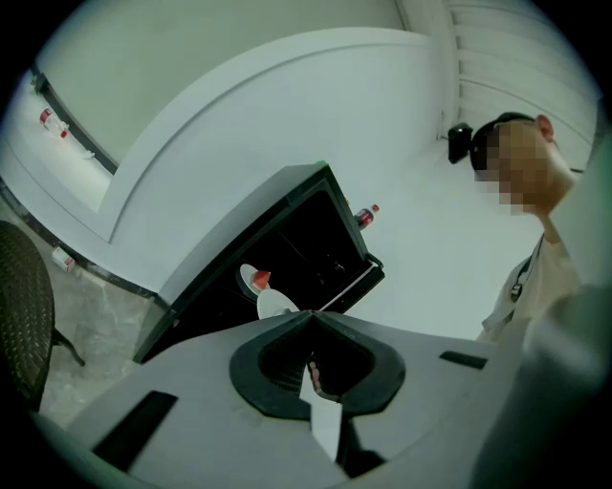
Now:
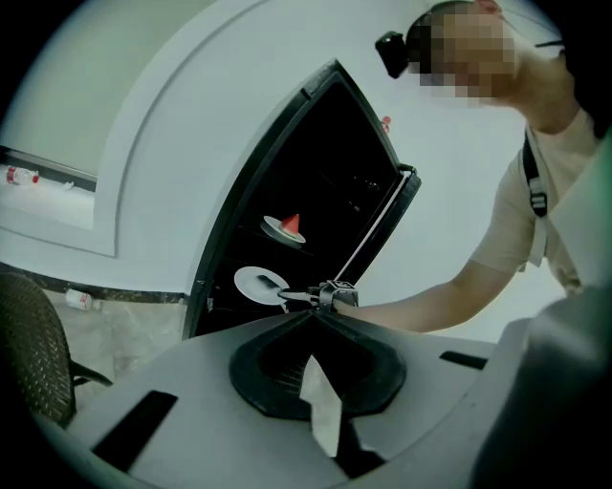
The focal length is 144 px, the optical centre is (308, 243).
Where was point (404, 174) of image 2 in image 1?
[372, 264]
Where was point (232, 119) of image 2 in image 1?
[242, 168]
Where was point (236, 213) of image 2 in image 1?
[212, 278]
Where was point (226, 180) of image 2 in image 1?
[221, 219]
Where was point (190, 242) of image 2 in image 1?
[176, 257]
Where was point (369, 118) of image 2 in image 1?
[345, 221]
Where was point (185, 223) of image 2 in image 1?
[177, 241]
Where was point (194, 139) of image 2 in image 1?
[204, 176]
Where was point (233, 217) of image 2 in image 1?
[209, 280]
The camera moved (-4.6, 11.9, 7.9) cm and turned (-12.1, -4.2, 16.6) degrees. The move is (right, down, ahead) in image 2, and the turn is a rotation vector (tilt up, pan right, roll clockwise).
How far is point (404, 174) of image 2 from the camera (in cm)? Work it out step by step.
Match in image 1: (372, 264)
Lens distortion: too large to triangulate
Estimated depth: about 36.9 cm
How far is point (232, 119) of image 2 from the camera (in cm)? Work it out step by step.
Match in image 1: (242, 168)
Lens distortion: too large to triangulate
Estimated depth: about 37.1 cm
